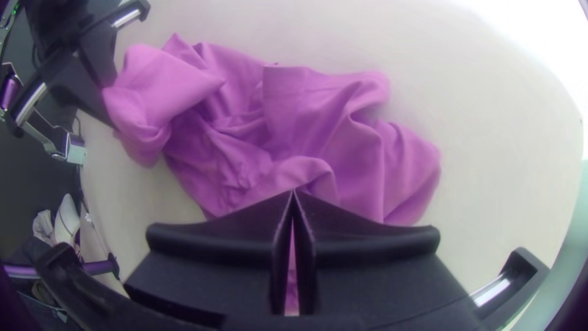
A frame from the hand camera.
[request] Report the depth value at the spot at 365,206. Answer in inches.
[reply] Maybe 5.0 inches.
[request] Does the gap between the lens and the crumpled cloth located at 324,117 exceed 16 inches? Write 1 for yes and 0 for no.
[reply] 0
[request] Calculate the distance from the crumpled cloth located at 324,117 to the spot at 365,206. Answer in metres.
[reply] My estimate is 0.074 metres.
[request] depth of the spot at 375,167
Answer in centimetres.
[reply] Its depth is about 13.5 centimetres.
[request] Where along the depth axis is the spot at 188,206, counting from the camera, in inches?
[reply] The spot at 188,206 sits about 8.6 inches away.
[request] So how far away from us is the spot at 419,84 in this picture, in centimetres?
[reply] It's roughly 17.2 centimetres from the lens.
